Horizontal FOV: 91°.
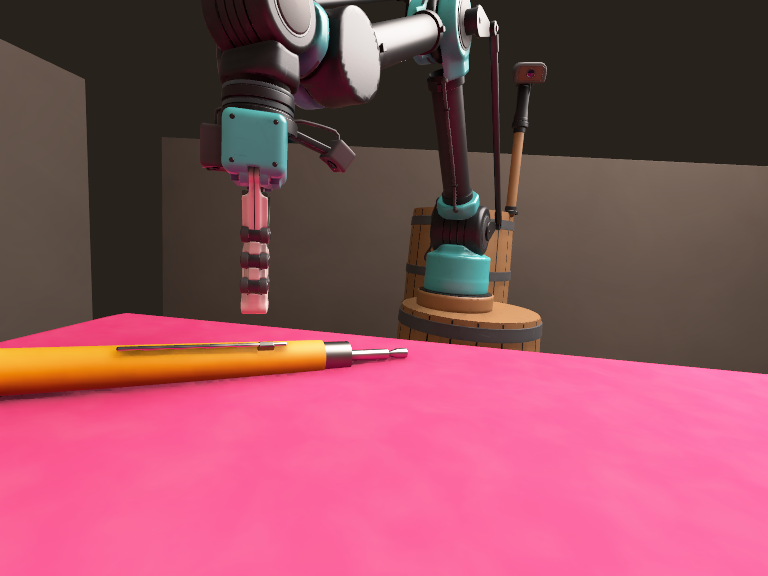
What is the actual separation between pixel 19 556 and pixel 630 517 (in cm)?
28.9

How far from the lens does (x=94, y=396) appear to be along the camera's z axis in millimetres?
299

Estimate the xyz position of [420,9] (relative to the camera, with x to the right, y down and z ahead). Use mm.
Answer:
(62, -474, 641)

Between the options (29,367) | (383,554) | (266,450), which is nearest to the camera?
(383,554)

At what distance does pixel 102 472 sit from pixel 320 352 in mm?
203

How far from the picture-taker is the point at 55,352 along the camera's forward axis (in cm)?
29.7

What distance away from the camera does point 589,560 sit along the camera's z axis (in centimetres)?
17.4

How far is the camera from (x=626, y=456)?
266 millimetres

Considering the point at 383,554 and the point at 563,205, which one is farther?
the point at 563,205

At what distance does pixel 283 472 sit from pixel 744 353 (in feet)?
7.925

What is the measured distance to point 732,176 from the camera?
1729mm

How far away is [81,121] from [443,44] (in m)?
1.575

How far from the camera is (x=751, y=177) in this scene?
172.2 cm

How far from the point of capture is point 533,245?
73.13 inches

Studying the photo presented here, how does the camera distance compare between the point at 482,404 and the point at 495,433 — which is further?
the point at 482,404

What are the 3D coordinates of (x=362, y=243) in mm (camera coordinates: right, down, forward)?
(-111, -230, 1944)

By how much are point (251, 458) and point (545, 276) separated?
1868 millimetres

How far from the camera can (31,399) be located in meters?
0.287

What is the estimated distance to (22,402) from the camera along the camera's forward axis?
0.282m

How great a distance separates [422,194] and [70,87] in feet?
4.905

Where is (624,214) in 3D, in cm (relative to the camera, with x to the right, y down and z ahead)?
(114.8, -35.1, 179.7)

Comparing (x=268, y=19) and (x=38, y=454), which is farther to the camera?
(x=268, y=19)

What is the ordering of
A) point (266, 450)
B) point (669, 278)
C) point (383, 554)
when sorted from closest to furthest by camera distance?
point (383, 554) < point (266, 450) < point (669, 278)
